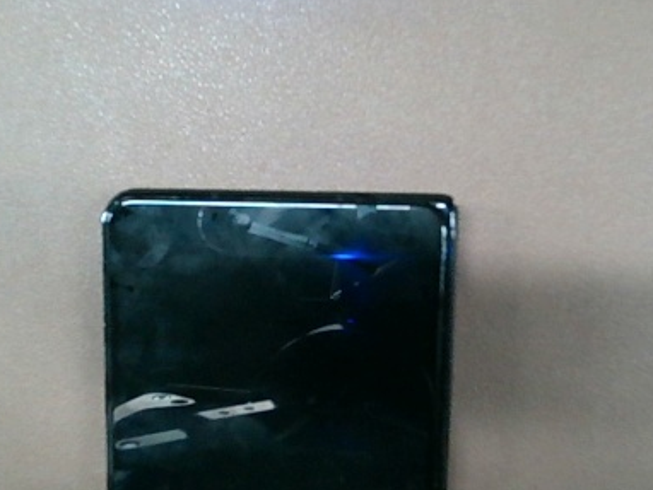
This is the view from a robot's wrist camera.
(1) what is distance of the point at (12, 434) to the camera
Answer in m. Leave out the unit.
Solution: 0.150
(2) I need to know if the point at (458, 323) is closer than 0.09 m to the camera. Yes or no?
Solution: No.
(3) I'd like the distance from the camera to the point at (530, 12). Answer in m. Leave out the unit.
Solution: 0.138
(4) So how far away from us is the point at (117, 147) in this picture? Answer in m. Leave out the unit.
Solution: 0.144
(5) Estimate depth: the point at (597, 62). Answer in m. Leave out the unit.
Solution: 0.138
(6) Tell me the distance from the camera to the point at (361, 369). Answer in m. Leave out the unit.
Solution: 0.135
